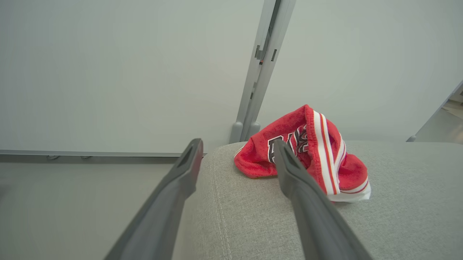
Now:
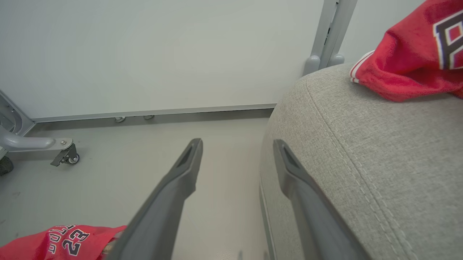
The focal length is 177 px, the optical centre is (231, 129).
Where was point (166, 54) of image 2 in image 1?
[115, 107]
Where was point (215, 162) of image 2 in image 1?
hidden
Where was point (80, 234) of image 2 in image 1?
out of view
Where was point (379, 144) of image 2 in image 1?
[234, 205]
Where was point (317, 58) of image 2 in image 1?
[240, 124]
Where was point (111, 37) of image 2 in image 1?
[64, 87]
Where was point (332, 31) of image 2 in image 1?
[251, 105]
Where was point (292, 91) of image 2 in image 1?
[205, 159]
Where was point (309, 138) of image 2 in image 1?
[205, 197]
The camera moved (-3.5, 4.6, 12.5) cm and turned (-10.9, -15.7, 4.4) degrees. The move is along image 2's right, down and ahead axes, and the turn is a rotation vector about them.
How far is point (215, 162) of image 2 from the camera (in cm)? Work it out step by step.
Same point in image 1: hidden, so can't triangulate
Depth by eye ~ 53.5 cm
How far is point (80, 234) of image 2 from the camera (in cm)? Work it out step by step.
Same point in image 1: out of view, so can't triangulate
Depth by eye ~ 26.6 cm
